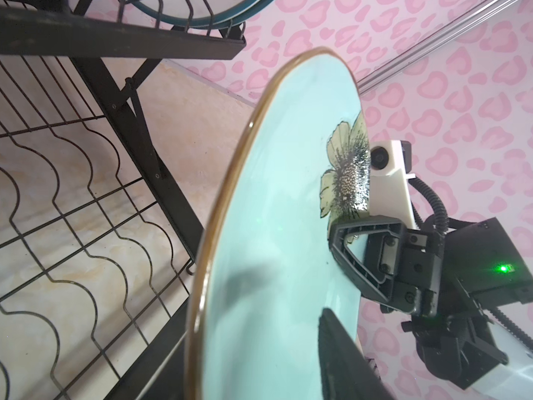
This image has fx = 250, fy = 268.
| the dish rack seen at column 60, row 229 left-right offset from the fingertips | 21.5 cm left |
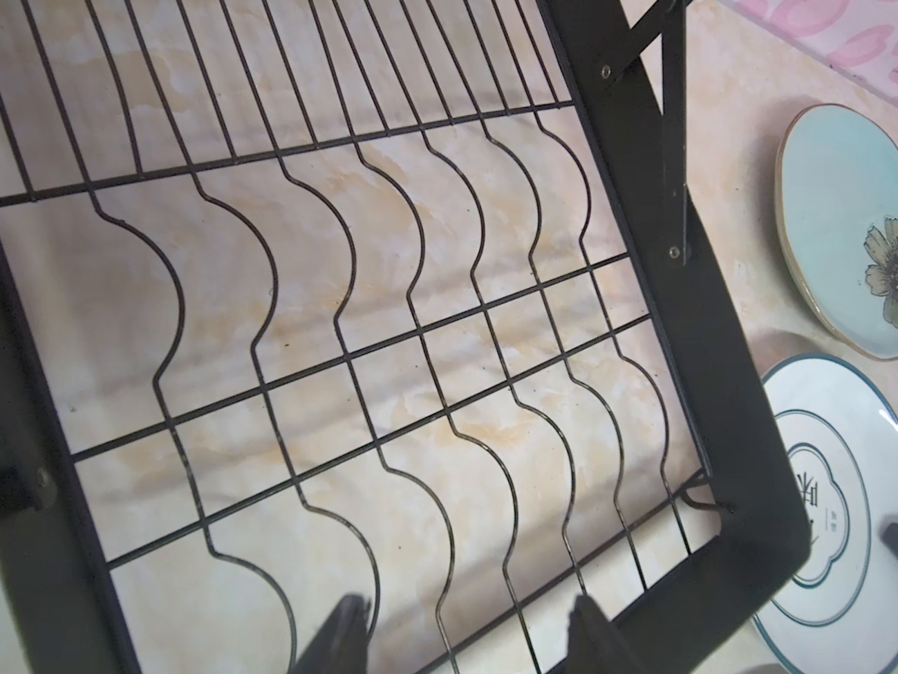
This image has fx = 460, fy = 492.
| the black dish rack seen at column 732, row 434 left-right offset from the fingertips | 14.5 cm right |
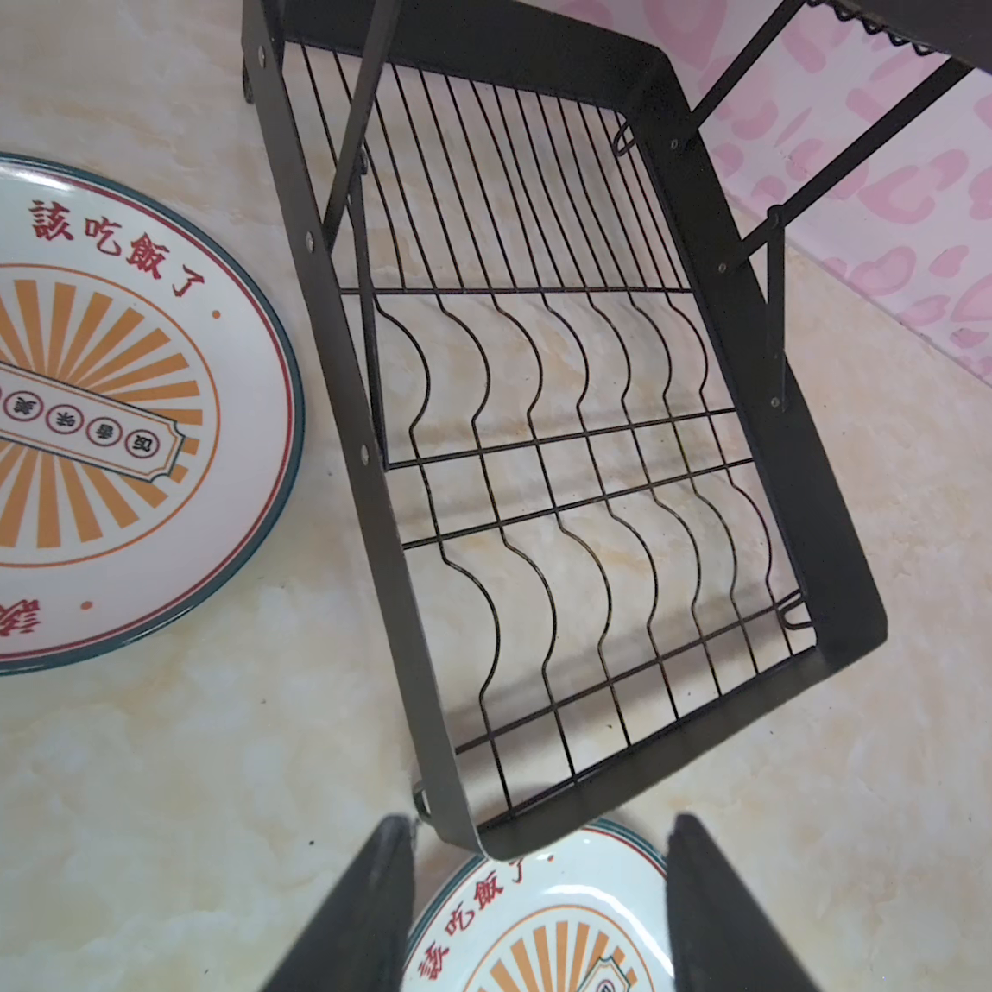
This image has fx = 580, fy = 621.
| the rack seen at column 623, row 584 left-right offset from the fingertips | 5.0 cm right |
